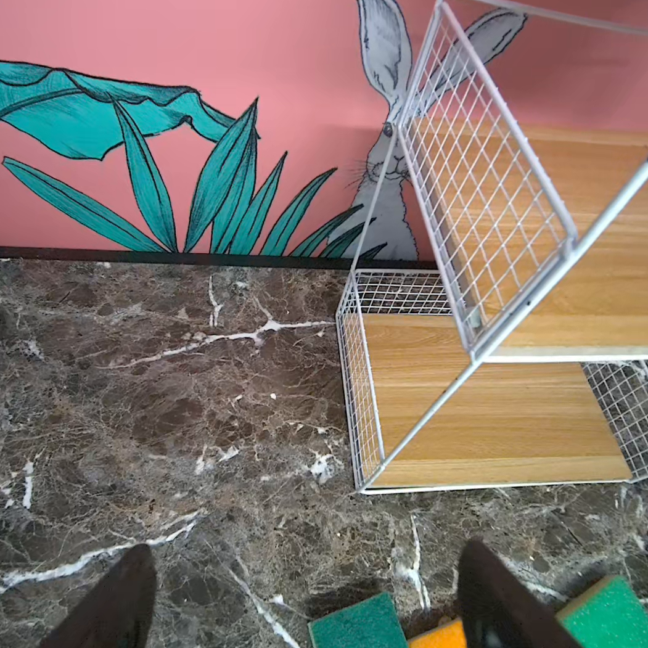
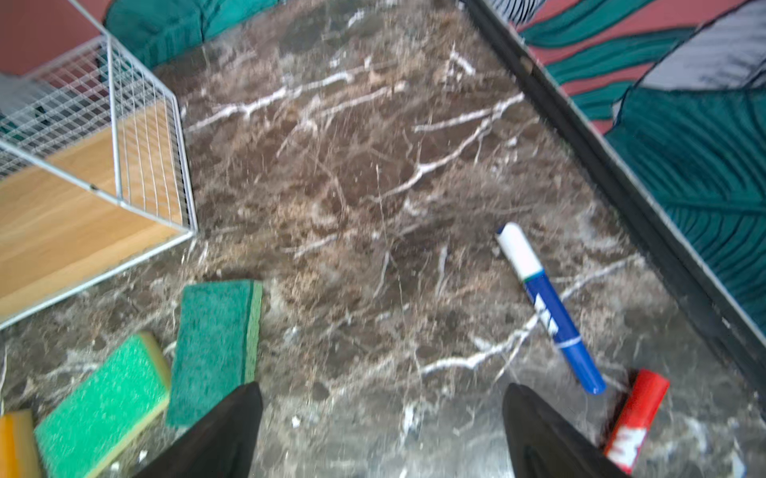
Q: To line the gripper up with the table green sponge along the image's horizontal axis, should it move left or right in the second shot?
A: Left.
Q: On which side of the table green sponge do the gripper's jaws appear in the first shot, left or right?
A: Left.
